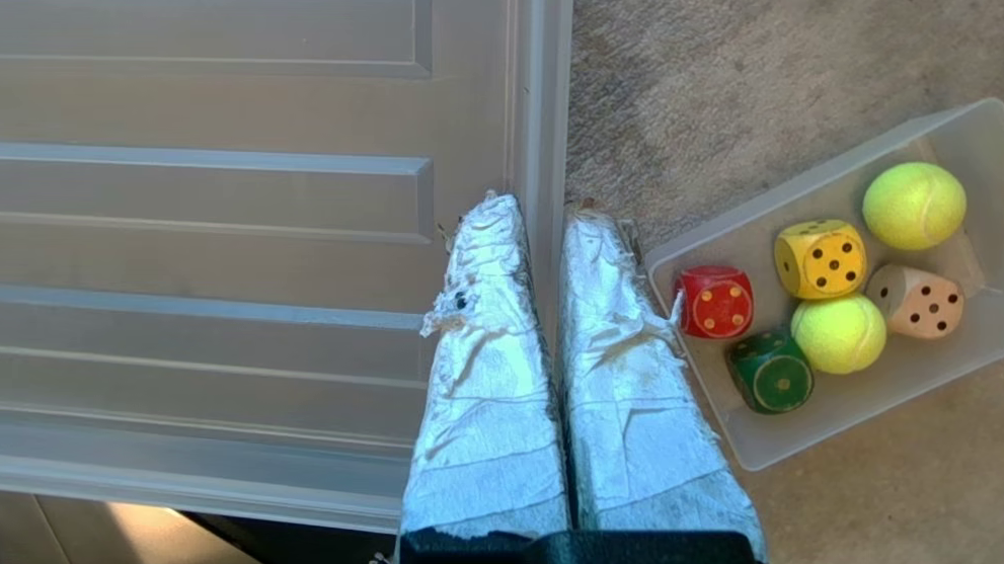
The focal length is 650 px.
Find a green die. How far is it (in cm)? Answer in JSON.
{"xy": [770, 373], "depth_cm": 48.6}
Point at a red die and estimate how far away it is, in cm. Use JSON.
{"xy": [713, 303], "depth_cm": 47.7}
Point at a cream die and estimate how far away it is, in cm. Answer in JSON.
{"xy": [916, 301], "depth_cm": 47.1}
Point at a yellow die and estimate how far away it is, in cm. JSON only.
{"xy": [820, 259], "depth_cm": 46.9}
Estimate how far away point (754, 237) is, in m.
0.508
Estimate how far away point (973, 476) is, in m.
0.548
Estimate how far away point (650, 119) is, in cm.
50.6
